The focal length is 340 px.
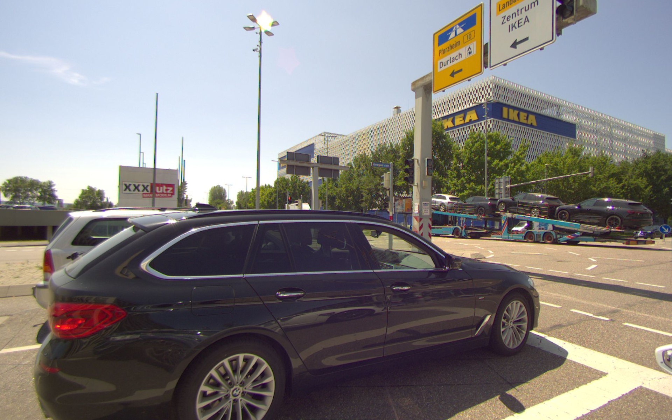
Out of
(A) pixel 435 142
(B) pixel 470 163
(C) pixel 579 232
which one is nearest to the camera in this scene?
(C) pixel 579 232

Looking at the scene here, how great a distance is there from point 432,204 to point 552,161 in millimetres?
29175

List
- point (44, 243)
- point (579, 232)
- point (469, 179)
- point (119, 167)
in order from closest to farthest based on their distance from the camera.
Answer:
point (44, 243) < point (579, 232) < point (119, 167) < point (469, 179)

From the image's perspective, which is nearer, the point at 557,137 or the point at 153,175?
the point at 153,175

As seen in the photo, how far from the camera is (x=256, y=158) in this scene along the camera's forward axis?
23.2 meters

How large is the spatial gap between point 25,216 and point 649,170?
9438 cm

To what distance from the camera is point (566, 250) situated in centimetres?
1509

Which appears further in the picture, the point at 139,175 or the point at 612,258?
the point at 139,175

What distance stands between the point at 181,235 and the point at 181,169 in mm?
55166

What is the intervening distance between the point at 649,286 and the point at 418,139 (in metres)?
6.84

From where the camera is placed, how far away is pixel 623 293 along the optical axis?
6.50 metres

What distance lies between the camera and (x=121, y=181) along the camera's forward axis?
32242 mm

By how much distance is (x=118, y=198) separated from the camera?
32129mm

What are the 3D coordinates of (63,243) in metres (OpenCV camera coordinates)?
(-3.33, 0.37, 4.18)

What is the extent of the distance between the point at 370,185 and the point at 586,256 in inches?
2280

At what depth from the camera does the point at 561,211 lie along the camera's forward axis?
2176 centimetres

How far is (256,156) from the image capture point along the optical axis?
23.2 metres

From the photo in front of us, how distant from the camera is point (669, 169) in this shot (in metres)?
66.0

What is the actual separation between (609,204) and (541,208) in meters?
4.12

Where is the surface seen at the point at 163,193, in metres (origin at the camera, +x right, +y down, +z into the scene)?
(-17.07, -1.83, 33.70)

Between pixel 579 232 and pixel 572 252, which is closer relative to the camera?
pixel 572 252

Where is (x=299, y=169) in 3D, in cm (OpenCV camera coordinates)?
(-321, -337, 2821)

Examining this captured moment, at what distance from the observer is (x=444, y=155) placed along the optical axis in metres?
61.5
